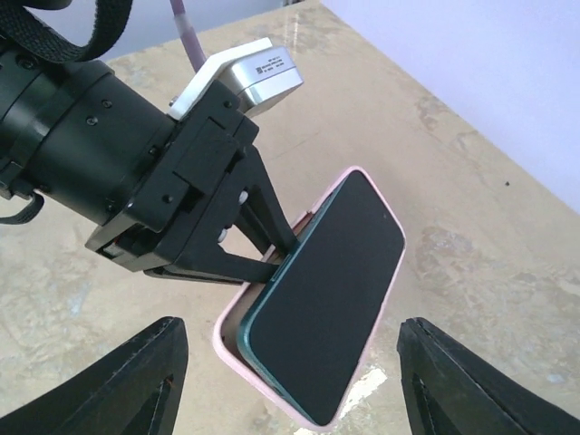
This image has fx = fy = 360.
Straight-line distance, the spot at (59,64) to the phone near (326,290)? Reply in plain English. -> Somewhere around 0.15 meters.
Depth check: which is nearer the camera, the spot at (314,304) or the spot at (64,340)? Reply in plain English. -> Looks like the spot at (314,304).
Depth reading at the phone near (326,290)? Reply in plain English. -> About 0.19 meters.
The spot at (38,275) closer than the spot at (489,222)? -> yep
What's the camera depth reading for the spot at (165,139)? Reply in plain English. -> The spot at (165,139) sits about 0.14 meters away.
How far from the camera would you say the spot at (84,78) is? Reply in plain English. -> Around 0.13 meters.
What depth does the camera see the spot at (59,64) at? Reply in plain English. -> It's roughly 0.13 meters from the lens.
